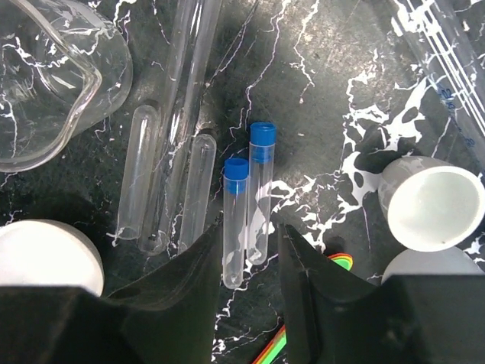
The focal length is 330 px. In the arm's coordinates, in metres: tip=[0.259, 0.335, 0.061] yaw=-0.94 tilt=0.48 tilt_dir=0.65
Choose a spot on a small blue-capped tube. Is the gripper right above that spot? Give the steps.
Small blue-capped tube: at (262, 129)
Spot straight below the gripper: (240, 193)
Error right in the image ≈ 0.012 m
Error up in the image ≈ 0.036 m
Image right, in the arm's axes = (cos(yaw), sin(yaw)) = (cos(-0.94), sin(-0.94)) = (0.590, -0.808)
Image up, in the arm's axes = (-sin(yaw), cos(yaw)) = (0.808, 0.590)
Move = error right × image right + error up × image up = 0.012 × (0.590, -0.808) + 0.036 × (0.808, 0.590) = (0.036, 0.012) m
Goal = tip + move = (0.259, 0.335) + (0.036, 0.012) = (0.295, 0.347) m
Length of the move = √(0.036² + 0.012²) = 0.038 m
Lined up (within 0.02 m)? 0.038 ≥ 0.02, so no
